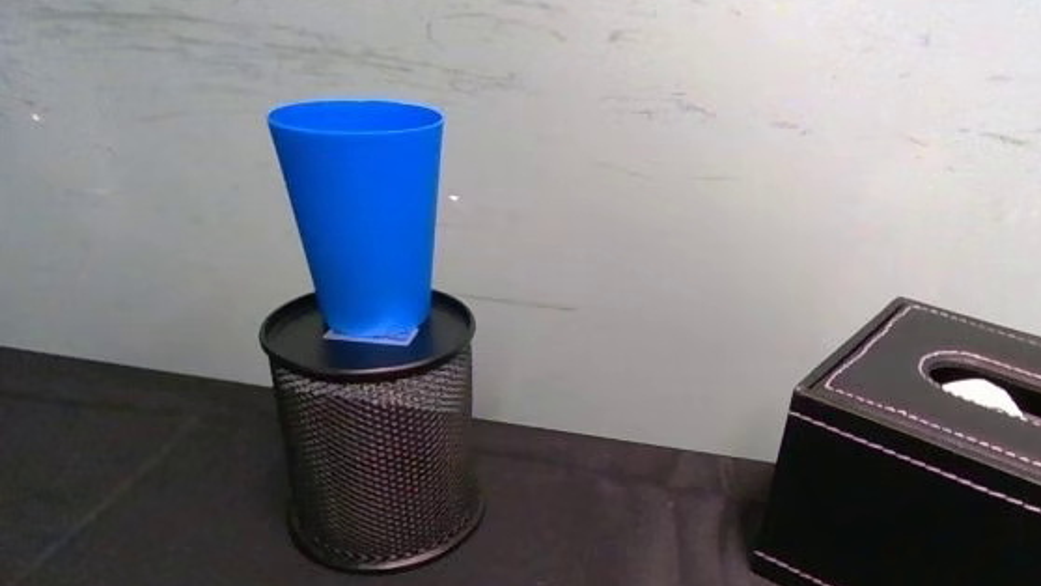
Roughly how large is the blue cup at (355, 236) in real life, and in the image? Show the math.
Real size ≈ 9.4 cm
Endpoints: (355, 101), (355, 334)
Size in the image = 334 − 101 = 233 px
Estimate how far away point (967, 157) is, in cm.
53.7
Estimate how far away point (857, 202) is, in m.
0.57
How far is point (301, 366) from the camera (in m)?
0.27
